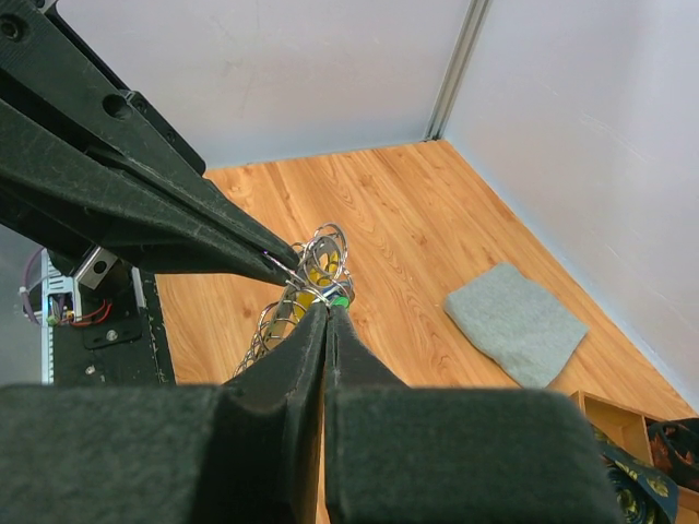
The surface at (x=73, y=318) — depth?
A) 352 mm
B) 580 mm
B

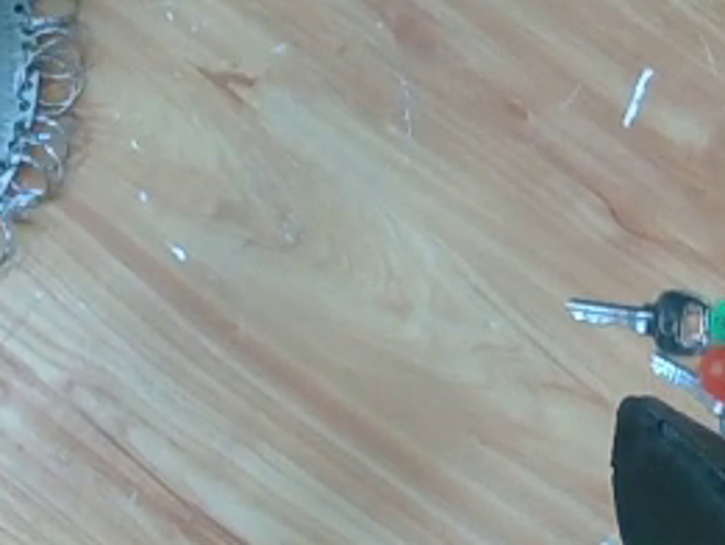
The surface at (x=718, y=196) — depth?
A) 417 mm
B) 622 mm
A

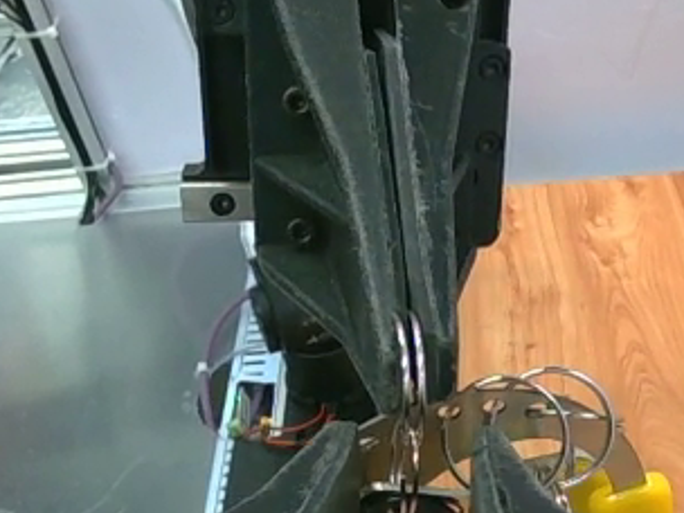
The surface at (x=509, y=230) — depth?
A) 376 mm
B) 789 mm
B

